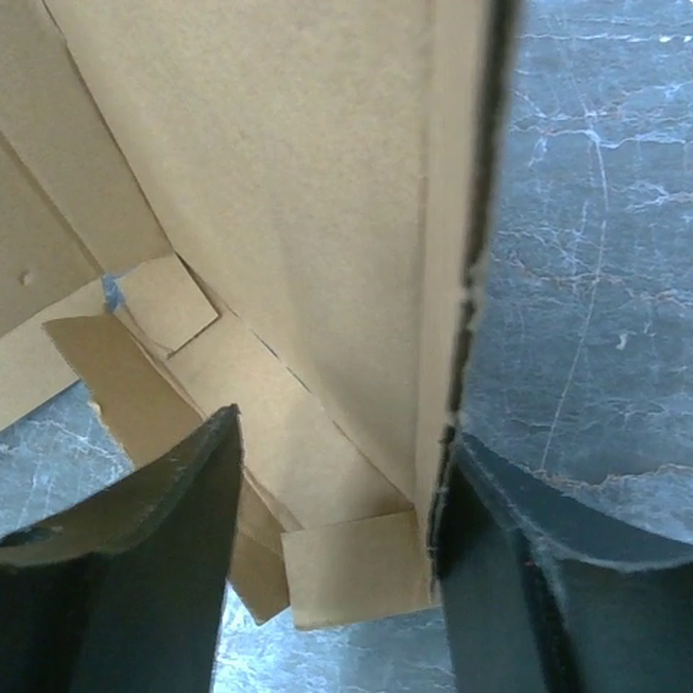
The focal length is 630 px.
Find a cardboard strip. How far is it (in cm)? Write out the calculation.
Position in the image: (355, 562)
Edge pixels: (348, 524), (366, 620)
Size in the image = sqrt((366 - 348)^2 + (620 - 524)^2) = 98 px
Actual size ≈ 2.5 cm
Distance = focal length * actual size / size in the image = 630 * 2.5 / 98 = 16.1 cm
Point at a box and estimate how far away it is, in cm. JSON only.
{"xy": [134, 195], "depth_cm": 20.5}
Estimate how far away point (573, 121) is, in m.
0.213
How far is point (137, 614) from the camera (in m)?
0.071
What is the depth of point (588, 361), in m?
0.186
